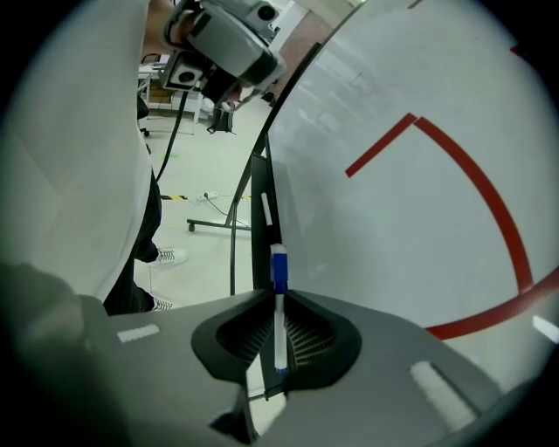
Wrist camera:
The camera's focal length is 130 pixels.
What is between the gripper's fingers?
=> A white and blue marker
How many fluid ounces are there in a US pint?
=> 16 fluid ounces
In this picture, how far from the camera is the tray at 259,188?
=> 25.5 centimeters
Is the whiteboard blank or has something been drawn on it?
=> It has red lines drawn on it.
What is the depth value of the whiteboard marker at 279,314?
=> 10.5 centimeters
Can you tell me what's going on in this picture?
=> A gripper is at the edge of a whiteboard with red lines on it, while someone in dark trousers and sneakers stands nearby in a bright room.
